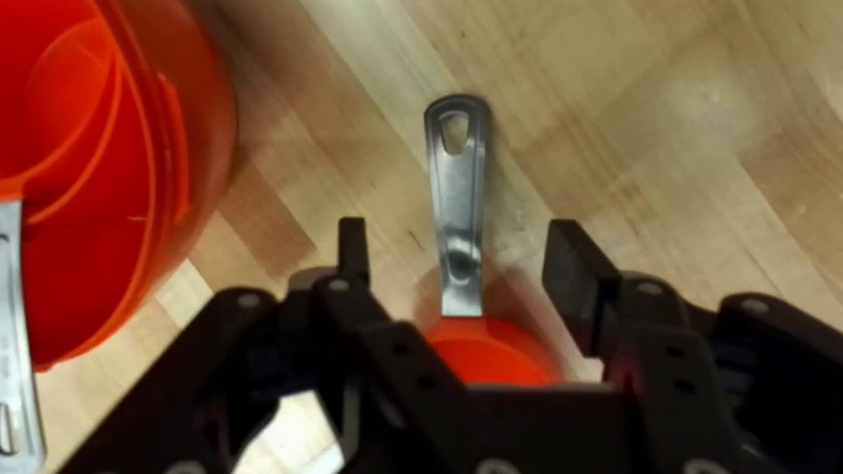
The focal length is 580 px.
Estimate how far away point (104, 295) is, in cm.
18.1
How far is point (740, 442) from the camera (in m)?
0.075
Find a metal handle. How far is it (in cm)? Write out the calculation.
Position in the image: (457, 169)
Edges: (457, 95), (457, 316)
Apparent size = 316 - 95 = 221 px
True size ≈ 7.1 cm
Depth = focal length * true size / apparent size = 580 * 7.1 / 221 = 18.6 cm
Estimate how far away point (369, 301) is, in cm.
12.0
